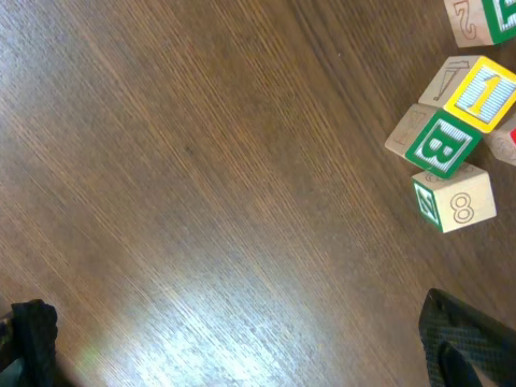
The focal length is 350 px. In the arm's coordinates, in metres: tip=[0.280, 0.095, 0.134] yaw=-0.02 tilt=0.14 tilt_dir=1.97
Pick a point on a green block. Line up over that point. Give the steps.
Green block: at (447, 140)
Where the gripper would land: (238, 175)
Error right in the picture ≈ 0.113 m
Error up in the picture ≈ 0.032 m
Picture right, in the arm's axes = (cos(yaw), sin(yaw)) = (cos(-0.02), sin(-0.02)) = (1.000, -0.020)
Picture up, in the arm's axes = (-sin(yaw), cos(yaw)) = (0.020, 1.000)
Move = error right × picture right + error up × picture up = 0.113 × (1.000, -0.020) + 0.032 × (0.020, 1.000) = (0.114, 0.030) m
Target = tip + move = (0.280, 0.095) + (0.114, 0.030) = (0.394, 0.125) m
Length of the move = √(0.114² + 0.030²) = 0.118 m
Lined up before moving (within 0.02 m)? 0.118 ≥ 0.02, so no
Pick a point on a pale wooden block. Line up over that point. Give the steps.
Pale wooden block: at (455, 199)
Where the gripper would land: (238, 175)
Error right in the picture ≈ 0.125 m
Error up in the picture ≈ -0.001 m
Picture right, in the arm's axes = (cos(yaw), sin(yaw)) = (cos(-0.02), sin(-0.02)) = (1.000, -0.020)
Picture up, in the arm's axes = (-sin(yaw), cos(yaw)) = (0.020, 1.000)
Move = error right × picture right + error up × picture up = 0.125 × (1.000, -0.020) + (-0.001) × (0.020, 1.000) = (0.125, -0.004) m
Target = tip + move = (0.280, 0.095) + (0.125, -0.004) = (0.405, 0.091) m
Length of the move = √(0.125² + (-0.004)²) = 0.125 m
Lined up before moving (within 0.02 m)? 0.125 ≥ 0.02, so no
